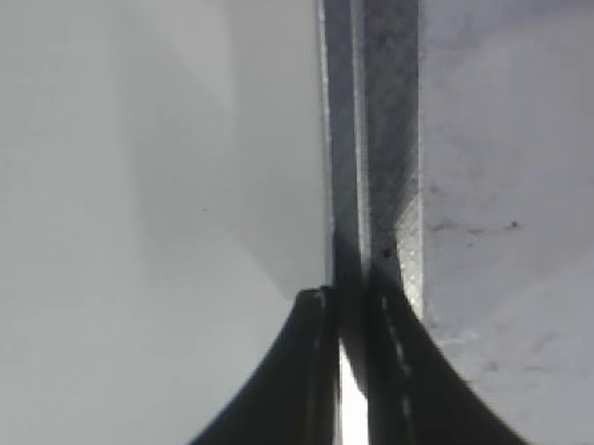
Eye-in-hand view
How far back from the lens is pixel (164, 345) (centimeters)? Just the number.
13.2
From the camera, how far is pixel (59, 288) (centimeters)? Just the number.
12.7
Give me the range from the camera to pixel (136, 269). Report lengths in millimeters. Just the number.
125
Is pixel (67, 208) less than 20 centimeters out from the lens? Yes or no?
Yes
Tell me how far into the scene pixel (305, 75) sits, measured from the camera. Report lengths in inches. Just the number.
4.3
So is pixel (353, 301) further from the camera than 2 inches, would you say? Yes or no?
Yes
